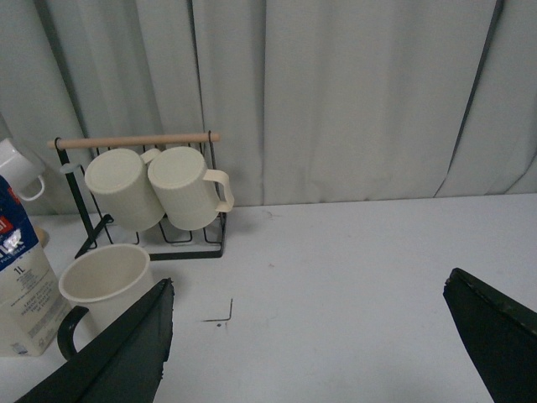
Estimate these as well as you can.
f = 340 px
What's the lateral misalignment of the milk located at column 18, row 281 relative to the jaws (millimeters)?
266 to the left
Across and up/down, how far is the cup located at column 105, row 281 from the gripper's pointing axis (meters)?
0.211 to the left, 0.217 down
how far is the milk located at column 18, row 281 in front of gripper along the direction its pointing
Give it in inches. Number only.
7.0
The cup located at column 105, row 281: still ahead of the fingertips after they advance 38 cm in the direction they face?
no
